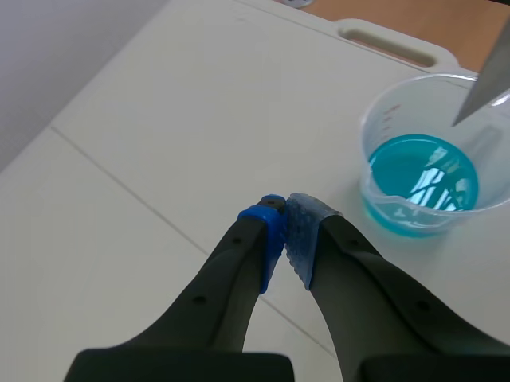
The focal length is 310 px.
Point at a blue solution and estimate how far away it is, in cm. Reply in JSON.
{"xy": [418, 167], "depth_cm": 24.5}
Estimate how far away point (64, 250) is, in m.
0.294
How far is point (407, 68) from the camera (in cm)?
29.8
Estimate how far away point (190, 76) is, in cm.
34.3
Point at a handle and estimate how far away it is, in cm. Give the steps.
Position in the image: (420, 53)
Edges: (335, 24), (458, 66)
Apparent size = sqrt((458 - 335)^2 + (66 - 24)^2) = 130 px
Actual size ≈ 13.1 cm
Distance = focal length * actual size / apparent size = 310 * 13.1 / 130 = 31.2 cm
